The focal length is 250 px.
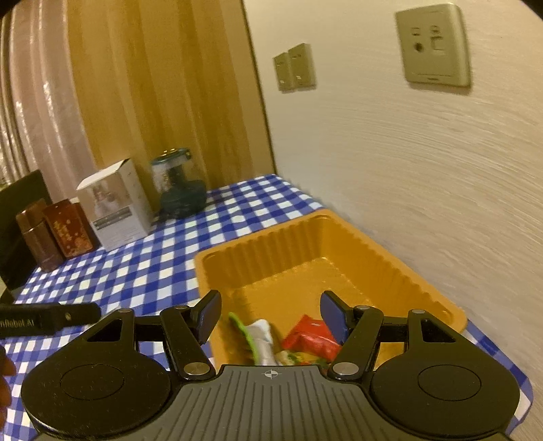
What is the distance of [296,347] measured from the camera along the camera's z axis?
246 millimetres

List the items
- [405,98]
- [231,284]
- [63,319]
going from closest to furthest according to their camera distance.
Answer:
[63,319] → [405,98] → [231,284]

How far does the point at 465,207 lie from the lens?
0.204 metres

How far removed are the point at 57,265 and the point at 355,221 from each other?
767 mm

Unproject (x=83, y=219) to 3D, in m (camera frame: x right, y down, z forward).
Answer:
(-0.489, -0.038, 0.539)

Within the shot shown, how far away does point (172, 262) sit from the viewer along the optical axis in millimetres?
458

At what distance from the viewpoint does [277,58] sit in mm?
466

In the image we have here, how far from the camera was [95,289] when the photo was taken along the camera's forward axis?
42.5cm

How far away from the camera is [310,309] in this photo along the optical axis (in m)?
0.305

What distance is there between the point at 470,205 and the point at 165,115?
681 millimetres

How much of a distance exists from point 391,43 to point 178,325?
32.3cm

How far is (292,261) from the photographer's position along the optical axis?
376mm

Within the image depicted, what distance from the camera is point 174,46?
50.5 cm

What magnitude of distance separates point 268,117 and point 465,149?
576 millimetres

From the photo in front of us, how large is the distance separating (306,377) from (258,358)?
0.183 m

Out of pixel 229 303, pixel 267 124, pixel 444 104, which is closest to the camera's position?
pixel 444 104

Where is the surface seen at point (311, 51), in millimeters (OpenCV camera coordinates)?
(72, -316, 354)

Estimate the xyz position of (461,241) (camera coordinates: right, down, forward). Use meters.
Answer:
(0.209, 0.007, 0.220)

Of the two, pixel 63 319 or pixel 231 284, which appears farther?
pixel 231 284

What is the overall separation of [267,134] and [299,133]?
207 mm

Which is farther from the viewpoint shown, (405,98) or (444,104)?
(405,98)

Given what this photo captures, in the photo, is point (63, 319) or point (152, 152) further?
point (152, 152)

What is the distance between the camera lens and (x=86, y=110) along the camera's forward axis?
1.616 feet
